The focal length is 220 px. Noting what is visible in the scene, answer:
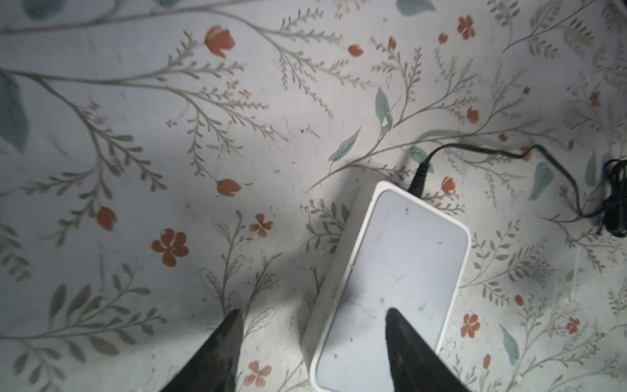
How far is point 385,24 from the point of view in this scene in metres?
0.145

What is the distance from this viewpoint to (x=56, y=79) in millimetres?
102

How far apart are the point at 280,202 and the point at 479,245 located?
0.145 metres

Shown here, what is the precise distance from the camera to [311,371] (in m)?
0.108

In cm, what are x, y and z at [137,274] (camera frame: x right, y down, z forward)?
(-8.7, 3.6, 10.8)

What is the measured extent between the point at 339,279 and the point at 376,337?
1.40 inches

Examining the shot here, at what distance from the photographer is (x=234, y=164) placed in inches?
4.74

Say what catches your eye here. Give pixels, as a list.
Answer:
- black power cord [419, 176]

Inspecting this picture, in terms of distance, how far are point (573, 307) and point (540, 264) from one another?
0.051 metres

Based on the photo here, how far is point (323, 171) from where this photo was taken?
0.434 ft

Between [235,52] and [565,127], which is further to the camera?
[565,127]

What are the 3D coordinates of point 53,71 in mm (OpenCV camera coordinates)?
(-121, -54, 102)

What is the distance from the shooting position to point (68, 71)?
104 millimetres

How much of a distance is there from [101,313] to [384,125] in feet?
0.587

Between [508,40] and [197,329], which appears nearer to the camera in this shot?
[197,329]

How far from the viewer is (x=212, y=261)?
0.382ft

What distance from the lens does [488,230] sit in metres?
0.161

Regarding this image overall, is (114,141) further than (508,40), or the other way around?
(508,40)
